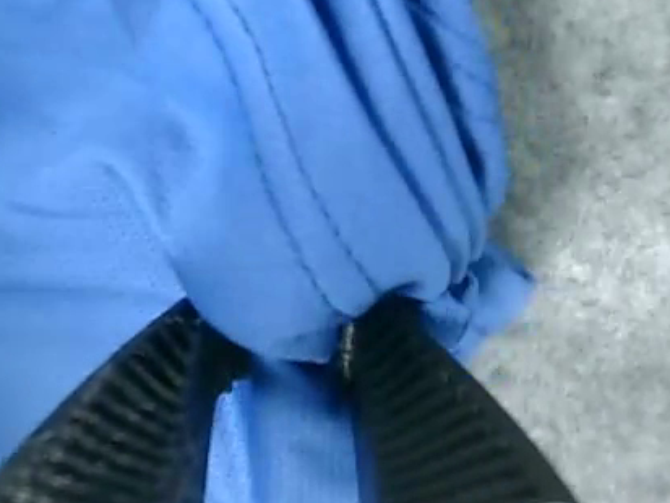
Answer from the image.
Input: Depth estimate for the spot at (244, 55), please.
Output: Approximately 11 cm.
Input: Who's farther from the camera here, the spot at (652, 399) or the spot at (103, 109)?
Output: I'd go with the spot at (652, 399).
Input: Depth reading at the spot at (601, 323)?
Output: It's 14 cm away.
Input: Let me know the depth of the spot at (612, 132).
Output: Approximately 13 cm.
